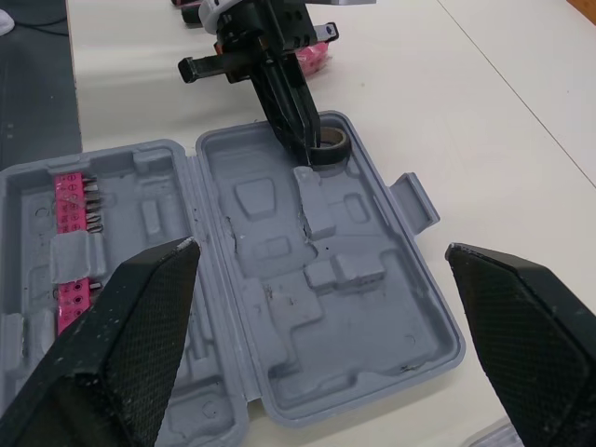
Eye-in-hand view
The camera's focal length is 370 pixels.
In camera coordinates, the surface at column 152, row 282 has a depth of 6.9 cm.
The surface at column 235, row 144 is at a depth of 27.4 cm.
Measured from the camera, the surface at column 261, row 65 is 24.0 cm away.
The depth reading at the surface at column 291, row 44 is 21.8 cm.
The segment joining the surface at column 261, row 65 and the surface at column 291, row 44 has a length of 3.1 cm.
